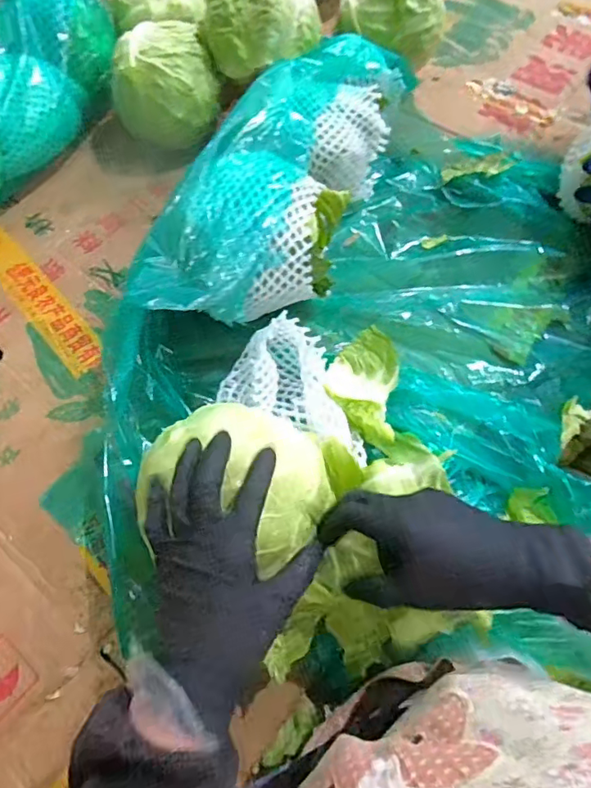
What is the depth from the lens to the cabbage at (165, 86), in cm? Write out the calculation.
Edges: (169, 20), (169, 151)
Real size across the line of sight ≈ 16.9 cm
Apparent size = 151 - 20 = 131 px
Focal length ≈ 520 px
Depth = focal length * real size / apparent size = 520 * 16.9 / 131 = 67.1 cm
